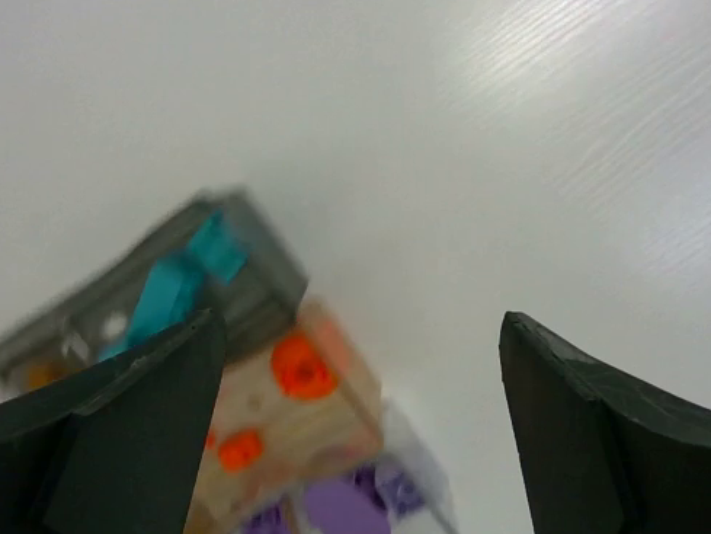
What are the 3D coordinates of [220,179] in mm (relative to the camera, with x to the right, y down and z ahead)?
(-80, -52, 339)

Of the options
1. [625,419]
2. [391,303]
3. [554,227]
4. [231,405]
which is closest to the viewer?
[625,419]

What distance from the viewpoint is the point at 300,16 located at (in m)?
0.31

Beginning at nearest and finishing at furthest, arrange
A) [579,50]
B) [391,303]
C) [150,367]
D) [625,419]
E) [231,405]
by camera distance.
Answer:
[625,419] → [150,367] → [579,50] → [391,303] → [231,405]

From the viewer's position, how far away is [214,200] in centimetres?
33.9

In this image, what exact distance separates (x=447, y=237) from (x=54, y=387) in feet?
0.86

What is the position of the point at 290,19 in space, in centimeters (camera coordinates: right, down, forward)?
(-3.6, -13.6, 31.3)

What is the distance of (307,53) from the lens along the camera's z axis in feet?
1.04

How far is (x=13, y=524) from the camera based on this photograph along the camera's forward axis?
0.225 ft

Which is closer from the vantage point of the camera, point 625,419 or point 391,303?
point 625,419

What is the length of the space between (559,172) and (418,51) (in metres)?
0.10

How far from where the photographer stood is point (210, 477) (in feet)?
1.27

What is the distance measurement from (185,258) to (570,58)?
0.24 metres

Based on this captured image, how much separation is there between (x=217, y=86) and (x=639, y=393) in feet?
0.97

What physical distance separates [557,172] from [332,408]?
0.659 ft

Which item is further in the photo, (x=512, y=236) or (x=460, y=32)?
(x=512, y=236)

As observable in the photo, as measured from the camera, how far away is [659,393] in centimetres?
8.7

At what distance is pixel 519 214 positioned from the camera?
328mm

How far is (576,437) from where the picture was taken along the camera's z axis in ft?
0.29

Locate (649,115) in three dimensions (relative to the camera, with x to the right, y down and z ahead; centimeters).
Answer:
(16.4, -8.4, 30.7)

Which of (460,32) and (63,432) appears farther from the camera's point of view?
(460,32)

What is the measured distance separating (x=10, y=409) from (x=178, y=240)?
26.9cm

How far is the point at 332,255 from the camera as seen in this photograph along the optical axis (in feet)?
1.13
